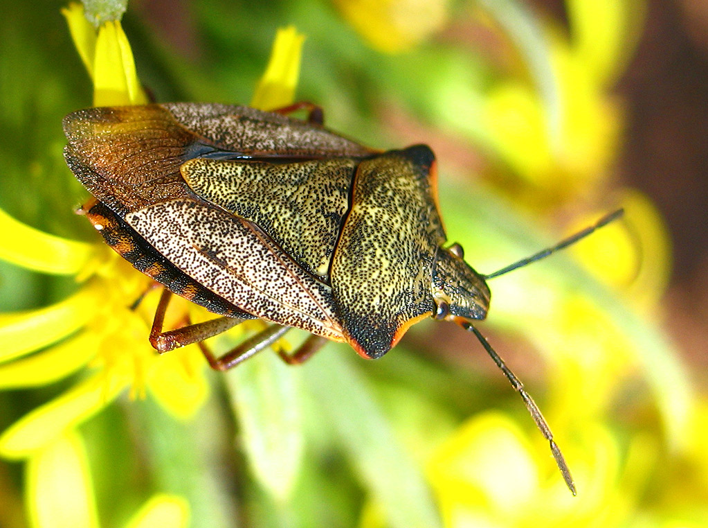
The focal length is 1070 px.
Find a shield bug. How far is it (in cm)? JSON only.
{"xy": [280, 230], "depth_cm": 2.8}
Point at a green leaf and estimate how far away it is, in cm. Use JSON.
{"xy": [269, 420], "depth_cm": 3.0}
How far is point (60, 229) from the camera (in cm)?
3.0
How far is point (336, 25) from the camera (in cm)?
4.2
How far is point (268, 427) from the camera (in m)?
0.030
